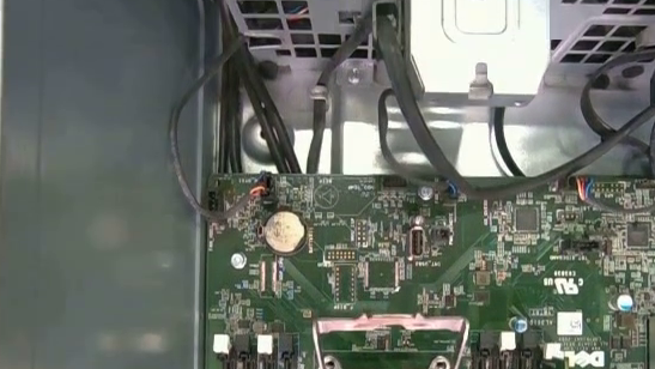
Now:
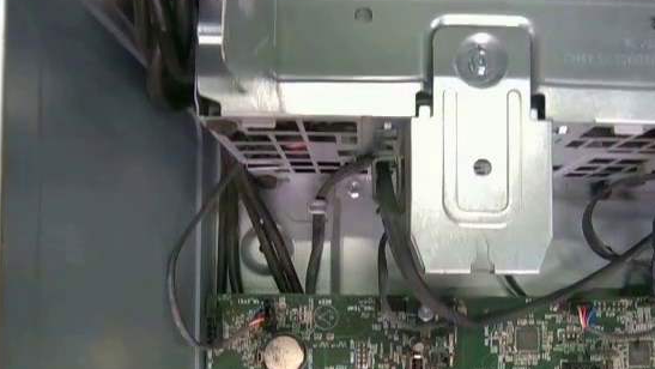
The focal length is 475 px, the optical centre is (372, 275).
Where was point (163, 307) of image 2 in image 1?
[165, 159]
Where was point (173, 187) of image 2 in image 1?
[175, 47]
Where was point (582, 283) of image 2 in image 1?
[582, 158]
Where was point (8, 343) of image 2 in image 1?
[13, 84]
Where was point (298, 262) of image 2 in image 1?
[299, 150]
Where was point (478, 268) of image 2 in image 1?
[477, 89]
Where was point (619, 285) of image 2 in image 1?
[617, 174]
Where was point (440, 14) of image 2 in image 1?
out of view
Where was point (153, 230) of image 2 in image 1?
[156, 76]
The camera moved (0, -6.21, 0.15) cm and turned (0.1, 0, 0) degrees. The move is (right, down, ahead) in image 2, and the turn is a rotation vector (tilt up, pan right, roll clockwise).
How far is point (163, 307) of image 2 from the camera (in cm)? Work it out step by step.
Match in image 1: (165, 159)
Lens distortion: small
Without the rotation = (165, 159) rotated by (-0.1, 0, 0) degrees = (165, 160)
Shift in y = 160 - 307 = -147 px
Pixels from centre = 160 - 275 = -115 px
Depth = (focal length * move down - pixels from centre * move ahead) / shift = (475 * (-6.21) - (-115) * 0.15) / (-147) = (-2949.75 - (-17.25)) / (-147) = -2932.5 / (-147) = 19.9 cm
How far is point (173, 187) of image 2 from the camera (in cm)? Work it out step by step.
Match in image 1: (175, 47)
Lens distortion: small
Without the rotation = (175, 47) rotated by (-0.1, 0, 0) degrees = (175, 48)
Shift in y = 48 - 187 = -139 px
Pixels from centre = 48 - 275 = -227 px
Depth = (focal length * move down - pixels from centre * move ahead) / shift = (475 * (-6.21) - (-227) * 0.15) / (-139) = (-2949.75 - (-34.05)) / (-139) = -2915.7 / (-139) = 21.0 cm
